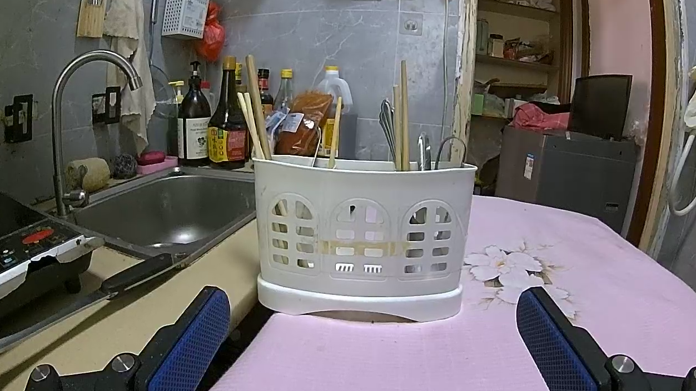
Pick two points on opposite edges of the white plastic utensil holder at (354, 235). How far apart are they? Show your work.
Physical size ≈ 17.0 cm
Edge pixels: (259, 233), (464, 243)
Size in pixels = √((464 - 259)² + (243 - 233)²) = 205 px
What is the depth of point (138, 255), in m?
0.312
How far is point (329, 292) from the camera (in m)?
0.267
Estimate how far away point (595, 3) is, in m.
1.410
